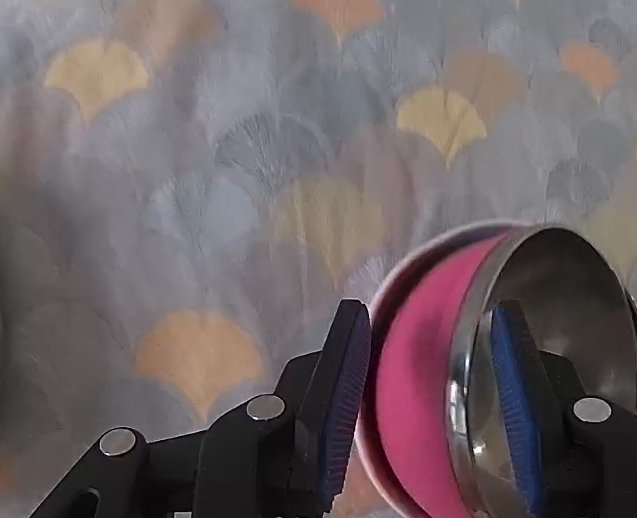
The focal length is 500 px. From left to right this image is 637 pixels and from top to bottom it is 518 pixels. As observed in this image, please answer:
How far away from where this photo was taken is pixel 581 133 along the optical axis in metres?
0.292

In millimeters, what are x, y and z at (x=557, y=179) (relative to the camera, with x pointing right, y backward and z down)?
(148, -281, -47)

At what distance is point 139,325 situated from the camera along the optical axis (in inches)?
8.50

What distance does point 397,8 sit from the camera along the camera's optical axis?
0.271 m

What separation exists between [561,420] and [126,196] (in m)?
0.204

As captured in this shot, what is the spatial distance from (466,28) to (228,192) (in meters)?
0.184

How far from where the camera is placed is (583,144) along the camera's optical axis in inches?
11.47

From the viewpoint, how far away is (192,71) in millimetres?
236

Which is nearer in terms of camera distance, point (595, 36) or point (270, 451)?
point (270, 451)

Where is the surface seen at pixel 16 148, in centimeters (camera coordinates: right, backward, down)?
(-15.2, -20.9, -4.6)

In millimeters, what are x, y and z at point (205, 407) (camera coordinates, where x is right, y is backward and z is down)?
(-53, -217, 68)

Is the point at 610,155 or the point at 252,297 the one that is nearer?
the point at 252,297

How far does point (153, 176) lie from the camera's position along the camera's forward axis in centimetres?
22.6

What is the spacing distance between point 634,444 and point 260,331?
0.593 ft

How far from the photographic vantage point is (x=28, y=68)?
21.4cm

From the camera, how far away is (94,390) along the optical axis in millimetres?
207

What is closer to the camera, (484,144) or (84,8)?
(84,8)

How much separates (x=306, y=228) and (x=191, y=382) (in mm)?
91

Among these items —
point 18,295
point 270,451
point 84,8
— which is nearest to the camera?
point 270,451

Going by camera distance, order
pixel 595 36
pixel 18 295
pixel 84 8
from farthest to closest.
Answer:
1. pixel 595 36
2. pixel 84 8
3. pixel 18 295

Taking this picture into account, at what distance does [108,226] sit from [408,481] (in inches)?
6.50

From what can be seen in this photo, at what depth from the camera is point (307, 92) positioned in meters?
0.249

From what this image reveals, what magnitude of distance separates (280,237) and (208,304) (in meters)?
0.047
